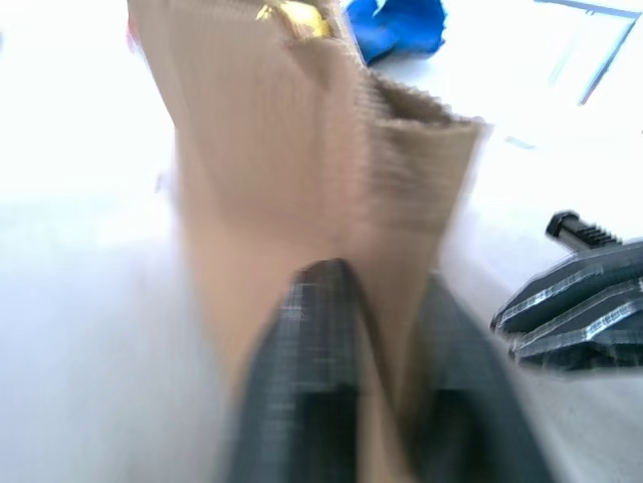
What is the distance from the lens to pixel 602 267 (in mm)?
115

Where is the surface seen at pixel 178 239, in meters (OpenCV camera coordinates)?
(-0.090, 0.000, 0.255)

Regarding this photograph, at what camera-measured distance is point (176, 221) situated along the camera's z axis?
0.27 metres

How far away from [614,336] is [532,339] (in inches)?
0.82

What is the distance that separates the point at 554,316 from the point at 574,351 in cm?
1.1

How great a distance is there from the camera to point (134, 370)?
0.602 ft

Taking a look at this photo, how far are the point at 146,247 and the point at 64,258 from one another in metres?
0.04

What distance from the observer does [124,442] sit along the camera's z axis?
160 millimetres

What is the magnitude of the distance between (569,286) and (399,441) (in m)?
0.08

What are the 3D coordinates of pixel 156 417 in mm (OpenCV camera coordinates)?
(-70, 76, 169)

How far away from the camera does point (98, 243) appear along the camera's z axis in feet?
0.81

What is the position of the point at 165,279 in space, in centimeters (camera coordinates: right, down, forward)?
(-8.9, 2.3, 23.0)

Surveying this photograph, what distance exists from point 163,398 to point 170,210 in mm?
142

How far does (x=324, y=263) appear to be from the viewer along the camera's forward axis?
0.08 m

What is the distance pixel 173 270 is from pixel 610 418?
0.832 feet

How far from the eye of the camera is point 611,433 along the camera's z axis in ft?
0.66

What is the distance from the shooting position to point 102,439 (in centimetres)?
15.9

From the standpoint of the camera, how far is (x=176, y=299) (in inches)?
8.63
